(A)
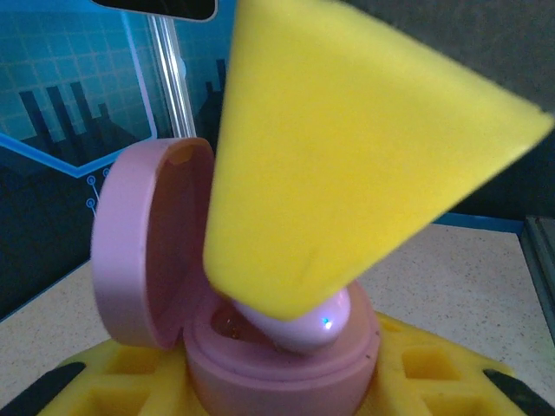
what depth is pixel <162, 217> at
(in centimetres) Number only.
7.0
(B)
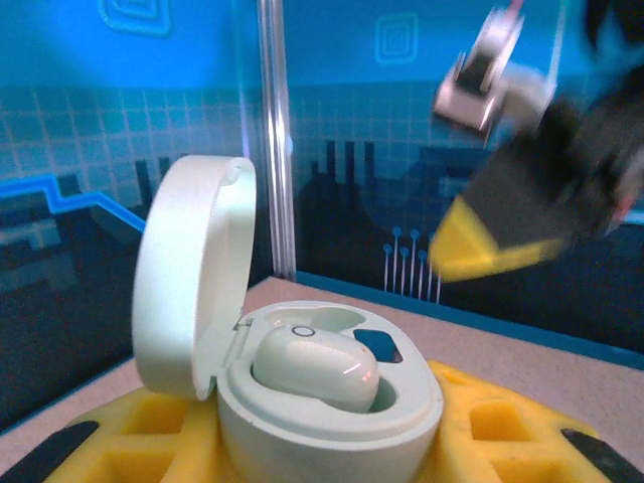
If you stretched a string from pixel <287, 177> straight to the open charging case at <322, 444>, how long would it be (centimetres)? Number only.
82.4
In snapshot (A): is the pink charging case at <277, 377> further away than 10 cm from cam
No.
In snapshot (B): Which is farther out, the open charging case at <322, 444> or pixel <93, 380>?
pixel <93, 380>
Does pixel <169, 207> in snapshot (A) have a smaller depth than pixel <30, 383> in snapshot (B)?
Yes.
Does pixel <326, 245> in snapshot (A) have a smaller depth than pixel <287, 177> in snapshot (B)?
Yes.
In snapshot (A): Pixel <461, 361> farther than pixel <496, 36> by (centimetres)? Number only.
3.1
